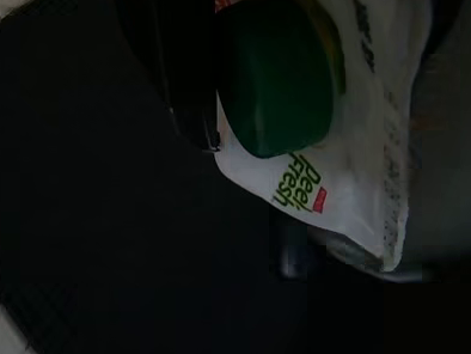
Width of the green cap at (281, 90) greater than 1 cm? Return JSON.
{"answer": true}
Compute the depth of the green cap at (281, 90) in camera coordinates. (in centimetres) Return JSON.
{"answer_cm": 8}
